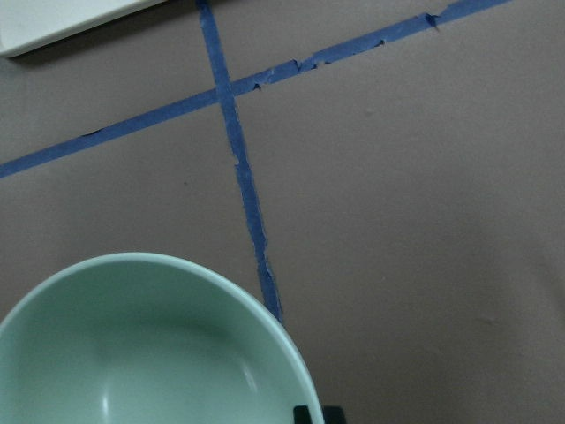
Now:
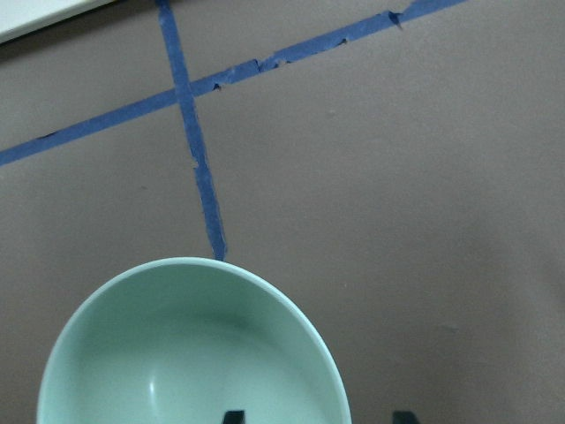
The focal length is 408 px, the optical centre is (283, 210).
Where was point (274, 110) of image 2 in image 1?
[313, 109]
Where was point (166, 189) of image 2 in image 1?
[207, 185]
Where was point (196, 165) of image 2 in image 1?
[237, 162]
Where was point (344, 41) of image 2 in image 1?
[382, 42]
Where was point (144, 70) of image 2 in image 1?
[185, 70]
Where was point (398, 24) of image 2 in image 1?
[435, 26]
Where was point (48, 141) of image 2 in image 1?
[93, 139]
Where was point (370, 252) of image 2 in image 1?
[407, 246]
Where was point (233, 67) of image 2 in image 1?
[273, 68]
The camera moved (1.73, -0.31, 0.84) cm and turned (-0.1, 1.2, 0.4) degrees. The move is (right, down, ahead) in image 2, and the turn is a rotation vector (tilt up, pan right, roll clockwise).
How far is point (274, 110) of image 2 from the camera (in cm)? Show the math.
In image 1: (313, 109)
Lens distortion: small
Corrected for the turn = (313, 109) rotated by (0.1, -1.2, -0.4) degrees = (304, 108)
Disparity in x = 304 − 274 = 30 px
Pixels from centre = 304 − 283 = 21 px
Depth = (focal length × move right − pixels from centre × move ahead) / disparity = (408 × 1.73 − 21 × 0.84) / 30 = (705.84 − 17.64) / 30 = 688.2 / 30 = 22.9 cm
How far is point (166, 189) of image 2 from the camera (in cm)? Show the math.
In image 1: (207, 185)
Lens distortion: small
Corrected for the turn = (207, 185) rotated by (0.1, -1.2, -0.4) degrees = (198, 185)
Disparity in x = 198 − 166 = 32 px
Pixels from centre = 198 − 283 = -85 px
Depth = (focal length × move right − pixels from centre × move ahead) / disparity = (408 × 1.73 − (-85) × 0.84) / 32 = (705.84 − (-71.4)) / 32 = 777.24 / 32 = 24.3 cm
